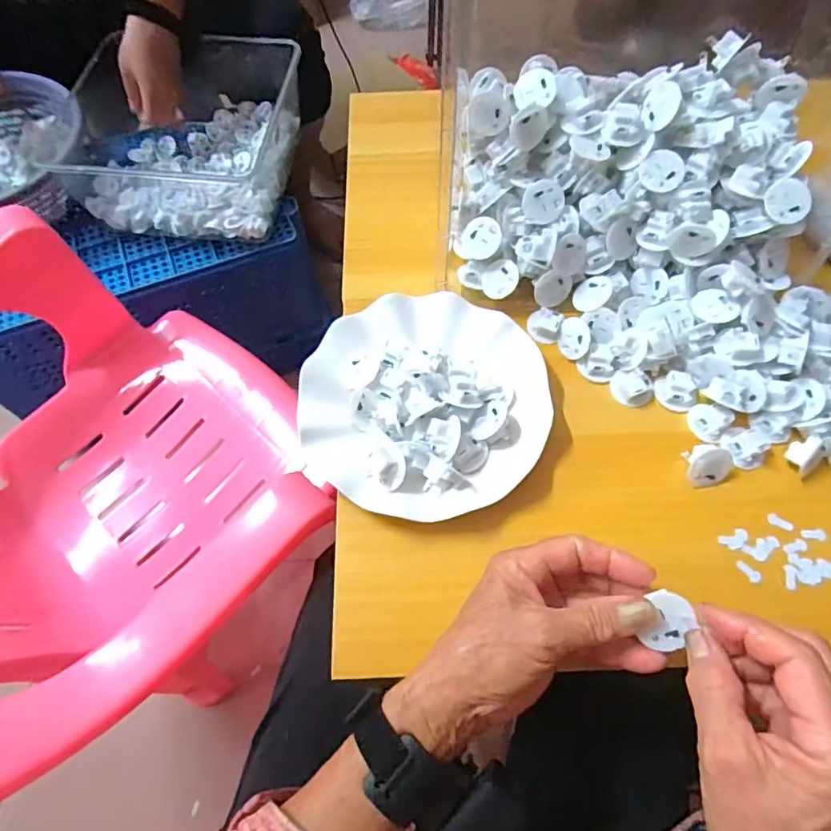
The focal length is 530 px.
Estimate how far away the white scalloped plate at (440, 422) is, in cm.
39.5
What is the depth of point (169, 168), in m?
0.752
